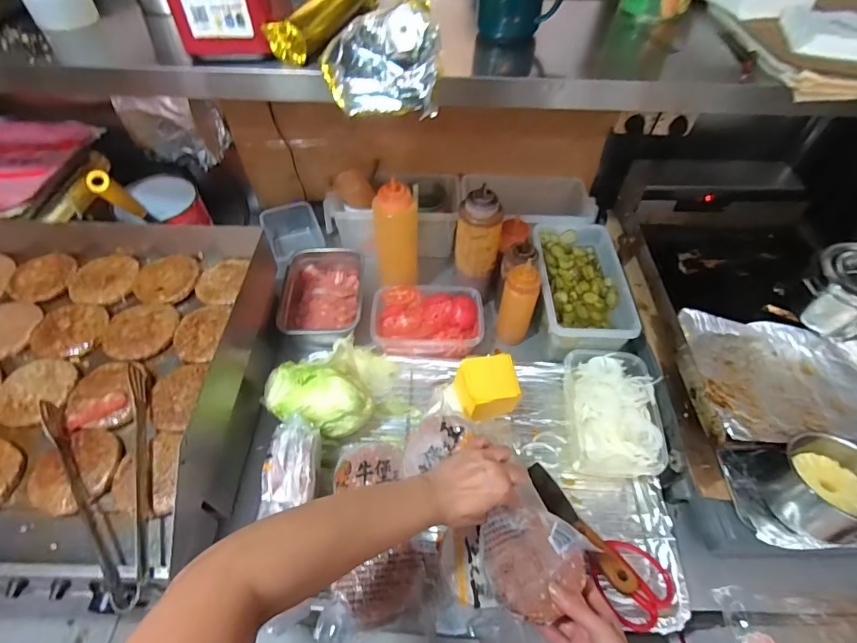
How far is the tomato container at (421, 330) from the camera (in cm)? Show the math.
Edge pixels: (371, 321), (483, 321)
Actual size ~ 21.6 cm
Size in pixels = 483 - 371 = 112 px
Focal length ~ 430 px
Depth = focal length * actual size / size in pixels = 430 * 21.6 / 112 = 82.9 cm
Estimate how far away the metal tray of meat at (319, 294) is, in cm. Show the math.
Edge pixels: (319, 249), (319, 350)
Actual size ~ 19.9 cm
Size in pixels = 350 - 249 = 101 px
Depth = focal length * actual size / size in pixels = 430 * 19.9 / 101 = 84.7 cm
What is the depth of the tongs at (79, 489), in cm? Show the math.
Edge pixels: (49, 401), (130, 609)
Actual size ~ 26.1 cm
Size in pixels = sqrt((130 - 49)**2 + (609 - 401)**2) = 223 px
Depth = focal length * actual size / size in pixels = 430 * 26.1 / 223 = 50.3 cm
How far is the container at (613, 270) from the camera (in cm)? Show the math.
Edge pixels: (561, 224), (561, 357)
Actual size ~ 25.8 cm
Size in pixels = 357 - 224 = 133 px
Depth = focal length * actual size / size in pixels = 430 * 25.8 / 133 = 83.4 cm
